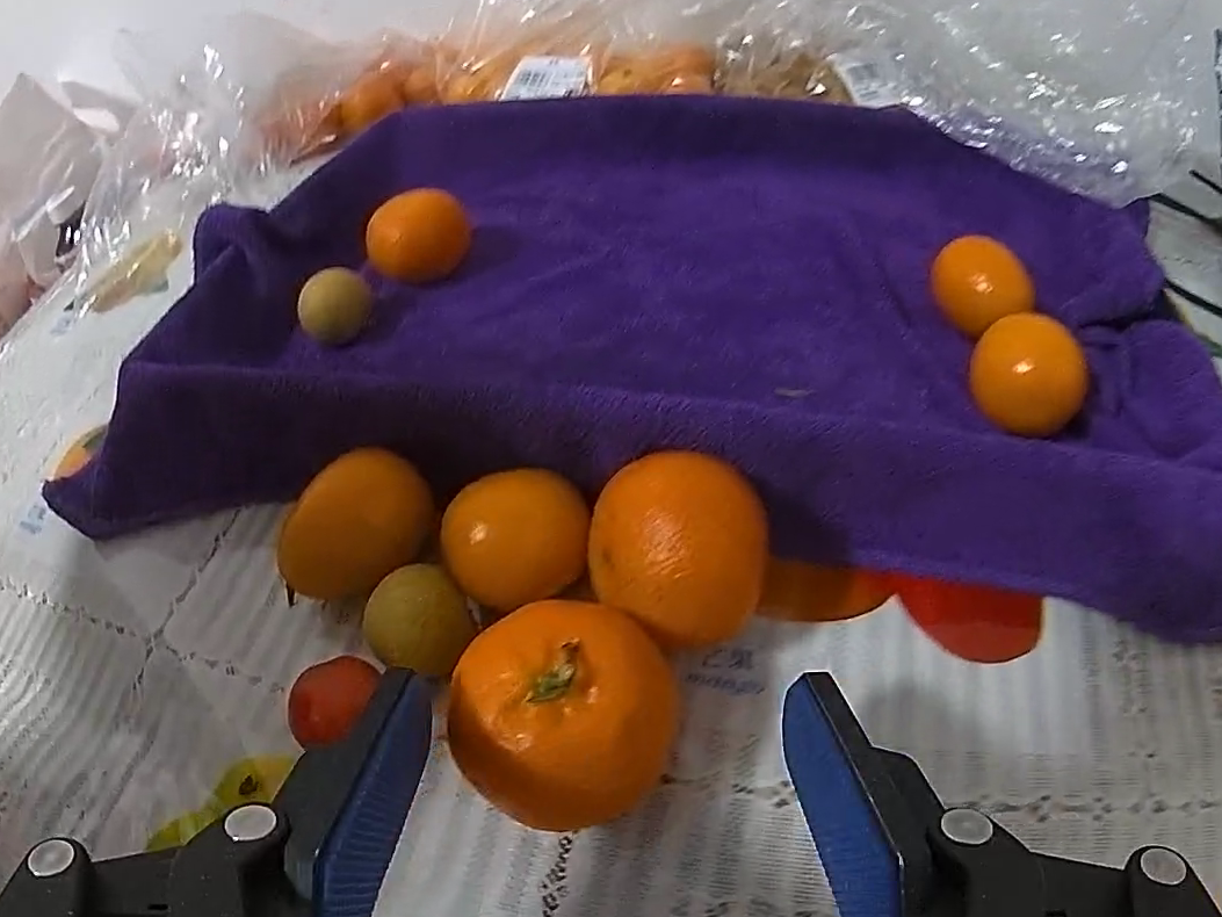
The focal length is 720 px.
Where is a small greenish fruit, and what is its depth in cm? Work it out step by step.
Pixel: (418, 618)
Edges: (381, 661), (456, 586)
Size in pixels = √((456 − 381)² + (661 − 586)²) = 106 px
Actual size ≈ 2.3 cm
Depth = focal length × actual size ÷ size in pixels = 720 × 2.3 ÷ 106 = 15.6 cm
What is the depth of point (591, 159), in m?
0.300
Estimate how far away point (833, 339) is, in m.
0.208
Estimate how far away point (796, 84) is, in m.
0.298
